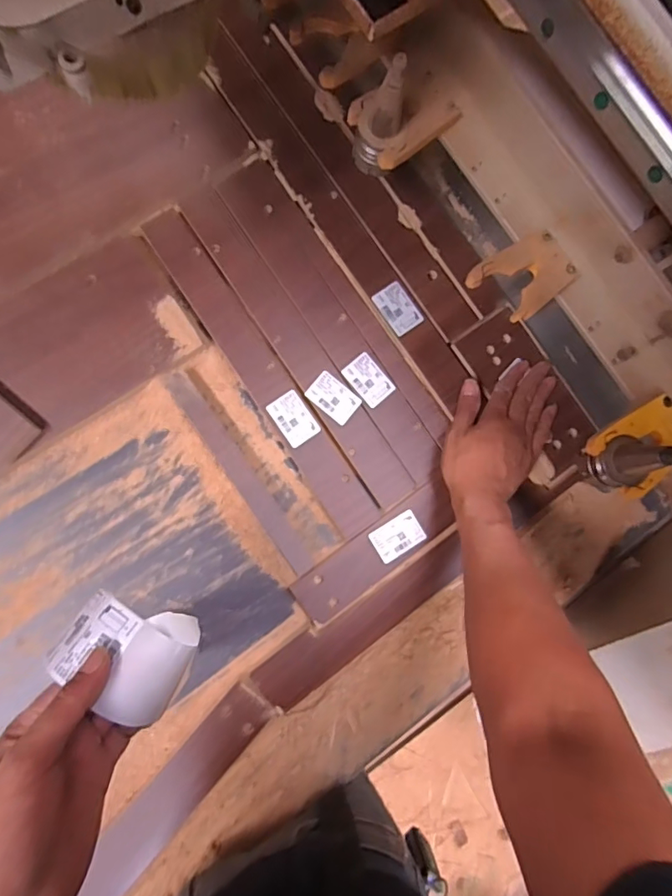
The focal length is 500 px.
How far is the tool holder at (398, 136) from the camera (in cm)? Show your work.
Opposite edges: (367, 174), (446, 99)
Physical size: about 10.4 cm
Size in the image = sqrt((446 - 367)^2 + (174 - 99)^2) = 109 px
Depth = focal length * physical size / size in the image = 500 * 10.4 / 109 = 47.7 cm
